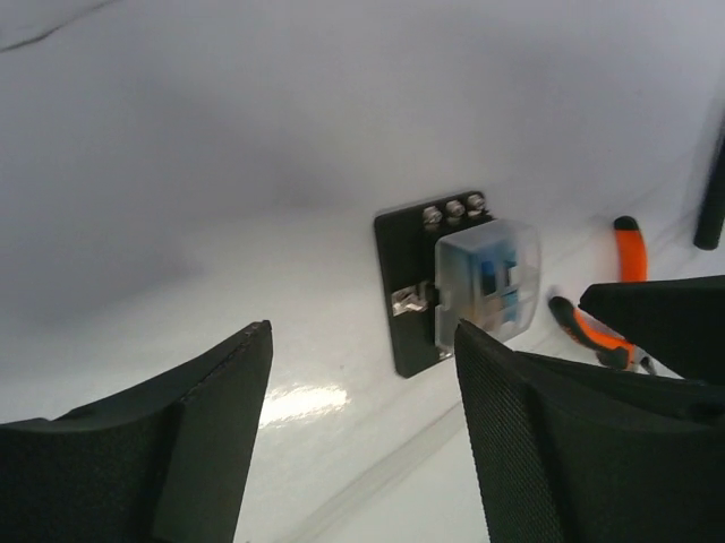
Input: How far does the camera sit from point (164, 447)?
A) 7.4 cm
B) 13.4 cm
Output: A
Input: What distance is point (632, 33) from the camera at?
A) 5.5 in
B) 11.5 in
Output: B
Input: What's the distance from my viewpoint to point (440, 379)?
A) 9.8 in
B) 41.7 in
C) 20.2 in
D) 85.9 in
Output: A
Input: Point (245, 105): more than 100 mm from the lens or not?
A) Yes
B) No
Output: A
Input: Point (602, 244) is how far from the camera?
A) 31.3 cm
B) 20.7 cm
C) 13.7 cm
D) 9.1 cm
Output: A
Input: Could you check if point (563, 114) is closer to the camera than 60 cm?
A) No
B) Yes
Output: B
